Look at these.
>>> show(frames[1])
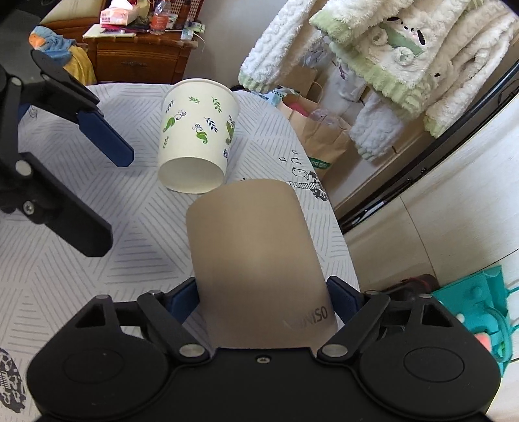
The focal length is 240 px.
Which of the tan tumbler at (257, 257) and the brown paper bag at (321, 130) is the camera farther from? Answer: brown paper bag
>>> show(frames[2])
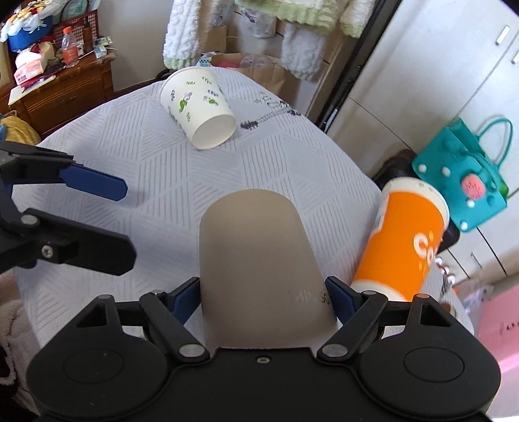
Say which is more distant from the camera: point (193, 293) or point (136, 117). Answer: point (136, 117)
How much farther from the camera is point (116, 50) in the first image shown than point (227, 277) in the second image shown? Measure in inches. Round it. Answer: 20
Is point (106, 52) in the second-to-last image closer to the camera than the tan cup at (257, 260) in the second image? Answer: no
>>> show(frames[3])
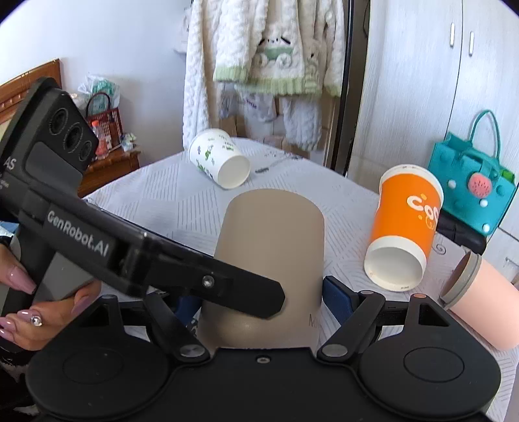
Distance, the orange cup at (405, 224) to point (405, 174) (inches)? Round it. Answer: 3
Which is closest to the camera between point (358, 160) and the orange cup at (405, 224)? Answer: orange cup at (405, 224)
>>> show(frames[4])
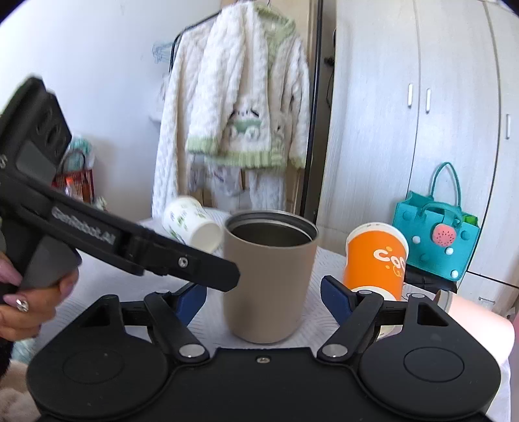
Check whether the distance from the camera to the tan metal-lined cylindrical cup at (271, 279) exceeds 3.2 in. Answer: yes
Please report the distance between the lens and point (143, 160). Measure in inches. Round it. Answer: 52
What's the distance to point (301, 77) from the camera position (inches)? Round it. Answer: 32
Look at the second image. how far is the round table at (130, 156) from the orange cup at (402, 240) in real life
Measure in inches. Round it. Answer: 11
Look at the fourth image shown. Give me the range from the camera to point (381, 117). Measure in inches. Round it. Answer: 30
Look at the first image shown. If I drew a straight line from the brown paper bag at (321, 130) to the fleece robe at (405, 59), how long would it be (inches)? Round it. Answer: 19
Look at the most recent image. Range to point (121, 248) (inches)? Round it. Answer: 3
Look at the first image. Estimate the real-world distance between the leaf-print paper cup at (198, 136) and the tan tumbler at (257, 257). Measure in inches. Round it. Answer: 4
